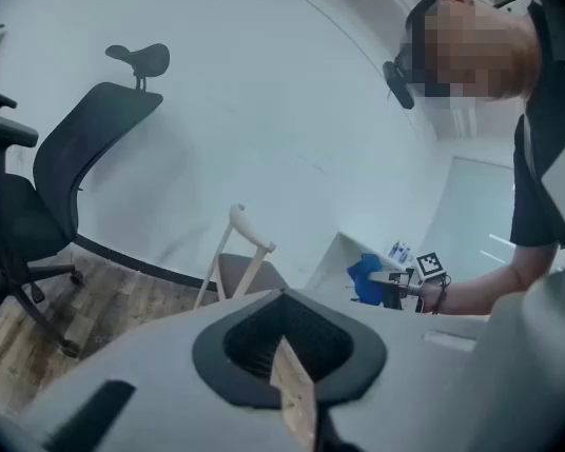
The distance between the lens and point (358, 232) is 144.7 cm.
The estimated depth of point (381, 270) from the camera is 39.5 cm.
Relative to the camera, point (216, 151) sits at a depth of 75.2 cm.
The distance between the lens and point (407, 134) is 130.3 cm.
